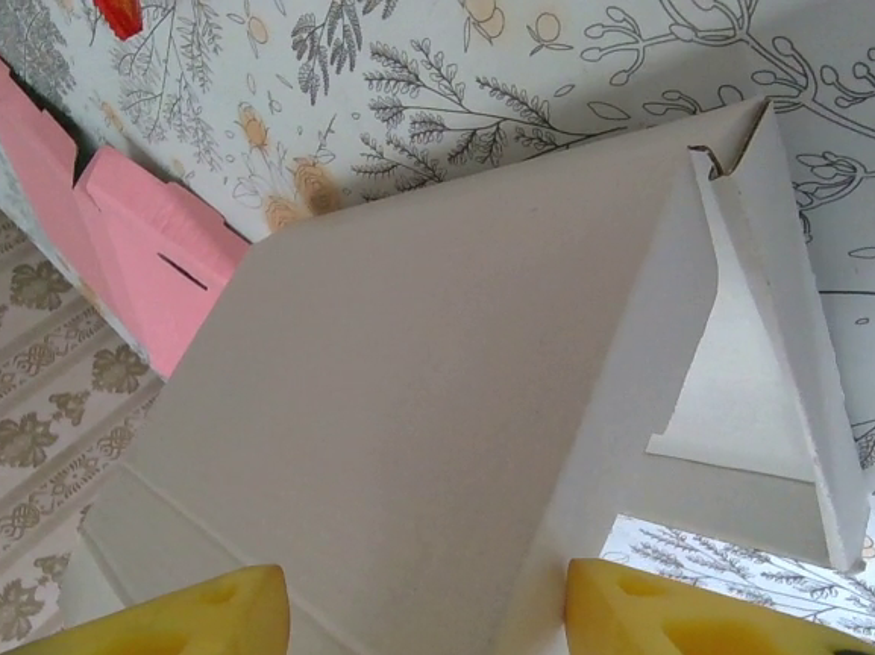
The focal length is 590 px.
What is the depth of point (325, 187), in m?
0.251
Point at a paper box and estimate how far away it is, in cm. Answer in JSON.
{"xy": [416, 410], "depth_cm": 12.0}
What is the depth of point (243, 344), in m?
0.198
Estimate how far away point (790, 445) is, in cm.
18.4
